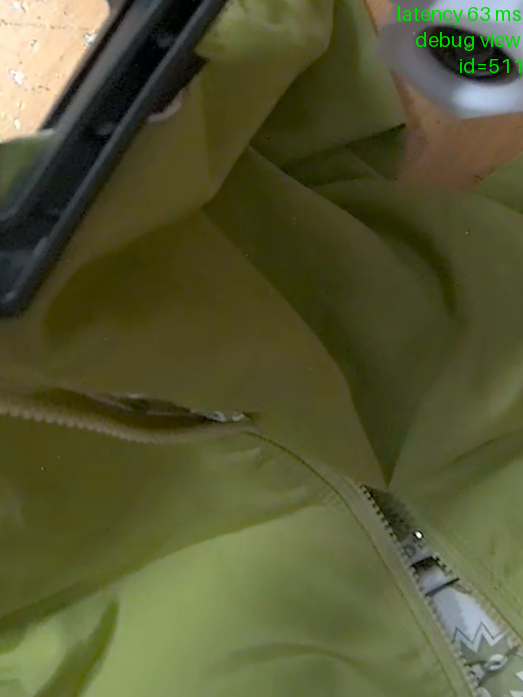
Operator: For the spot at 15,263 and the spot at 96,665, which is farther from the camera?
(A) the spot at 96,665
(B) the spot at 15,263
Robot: A
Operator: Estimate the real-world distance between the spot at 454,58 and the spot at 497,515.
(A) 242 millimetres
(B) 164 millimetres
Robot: A
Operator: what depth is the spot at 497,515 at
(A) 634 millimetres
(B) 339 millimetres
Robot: B
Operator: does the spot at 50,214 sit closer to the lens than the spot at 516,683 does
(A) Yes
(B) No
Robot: A
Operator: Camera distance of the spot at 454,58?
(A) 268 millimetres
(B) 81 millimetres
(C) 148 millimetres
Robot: C
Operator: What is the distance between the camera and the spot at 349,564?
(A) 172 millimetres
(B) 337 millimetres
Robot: B
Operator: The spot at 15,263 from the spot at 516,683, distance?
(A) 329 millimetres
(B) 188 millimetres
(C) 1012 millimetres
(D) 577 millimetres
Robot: A
